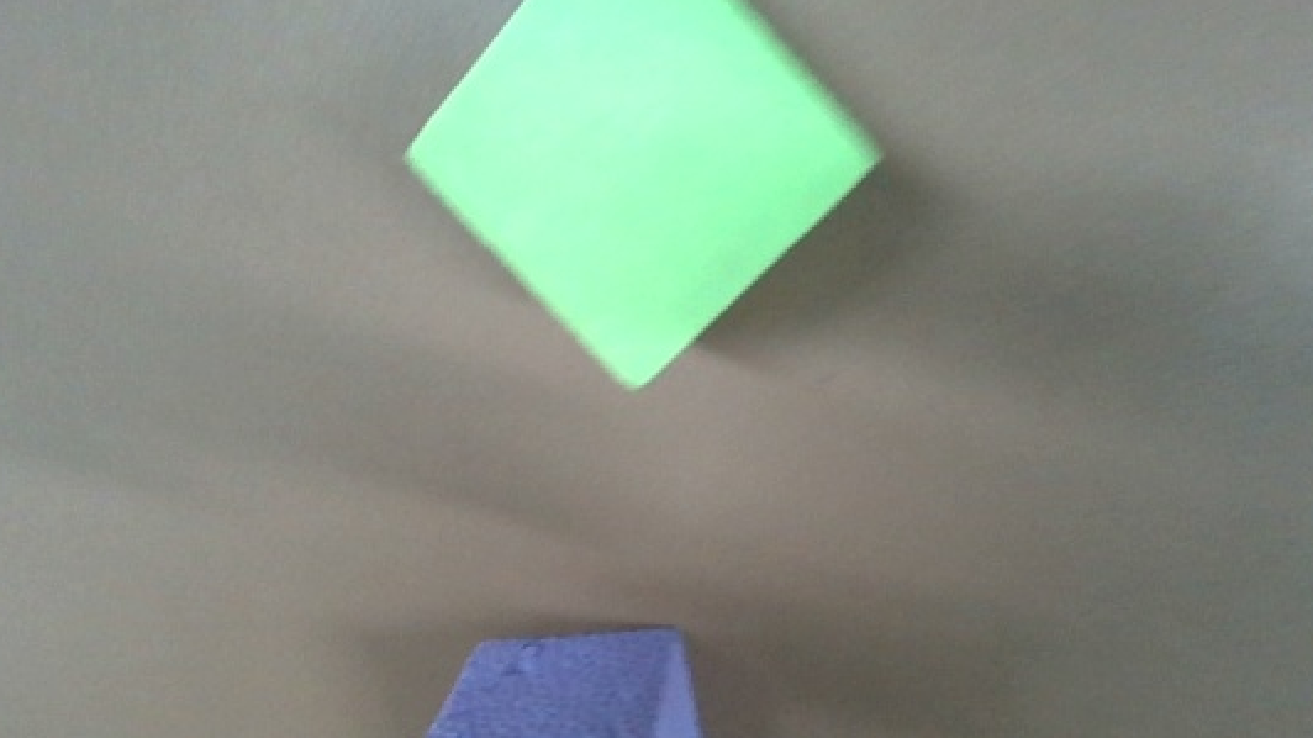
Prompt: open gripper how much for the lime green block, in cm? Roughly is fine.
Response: 6

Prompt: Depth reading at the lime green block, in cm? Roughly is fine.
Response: 17

